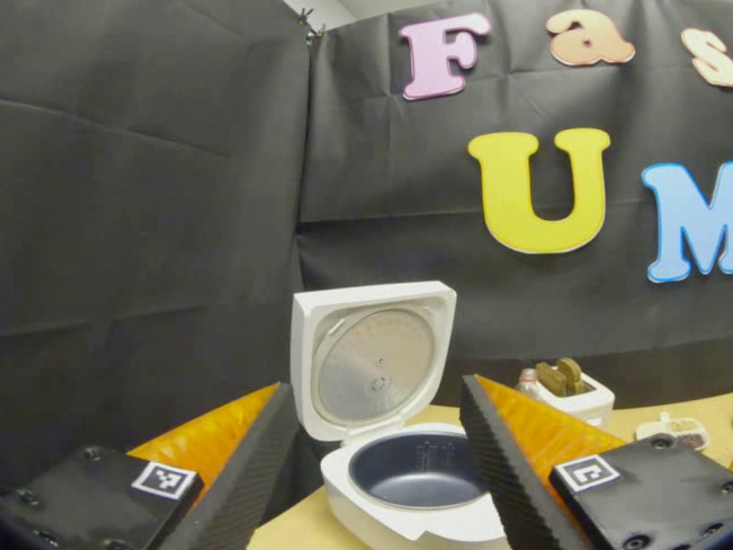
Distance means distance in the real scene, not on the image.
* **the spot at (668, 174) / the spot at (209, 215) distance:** 1118 millimetres
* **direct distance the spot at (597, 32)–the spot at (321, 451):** 1652 millimetres
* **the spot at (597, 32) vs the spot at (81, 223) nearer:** The spot at (81, 223)
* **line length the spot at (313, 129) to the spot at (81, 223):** 833 millimetres
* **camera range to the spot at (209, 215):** 779 millimetres
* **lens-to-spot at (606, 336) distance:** 708 millimetres
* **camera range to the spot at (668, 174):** 607 millimetres
